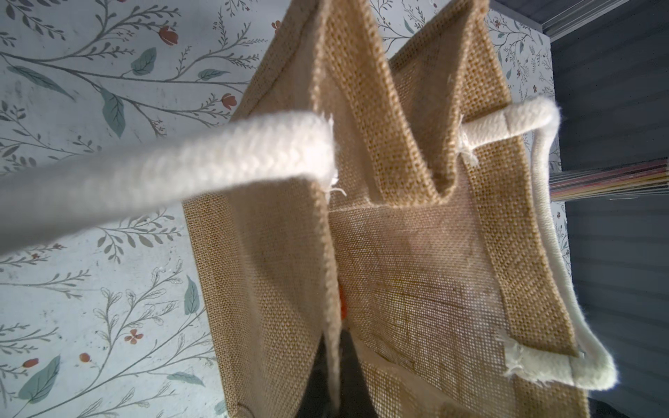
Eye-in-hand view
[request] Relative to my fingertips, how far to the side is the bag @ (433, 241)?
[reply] 70 mm right.
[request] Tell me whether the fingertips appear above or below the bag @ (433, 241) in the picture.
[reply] Below.
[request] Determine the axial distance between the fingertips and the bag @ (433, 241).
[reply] 74 mm.
